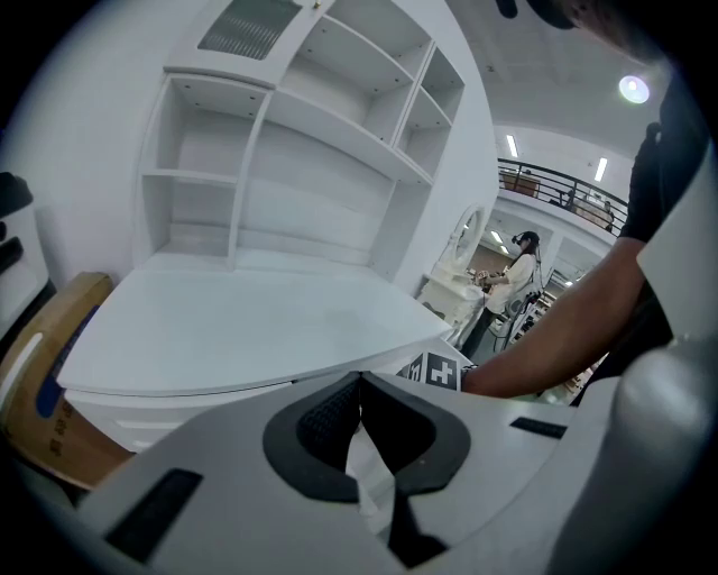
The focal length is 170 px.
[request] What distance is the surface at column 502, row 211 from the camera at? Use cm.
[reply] 290.5 centimeters
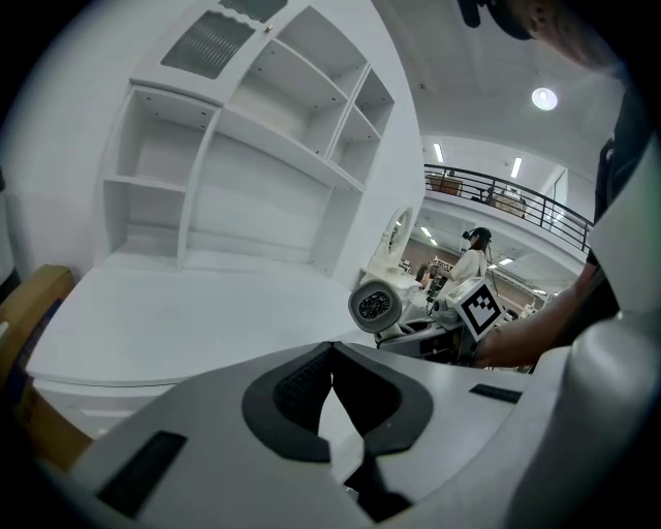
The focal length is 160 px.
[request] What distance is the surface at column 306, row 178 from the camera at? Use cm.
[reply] 78.5 centimeters
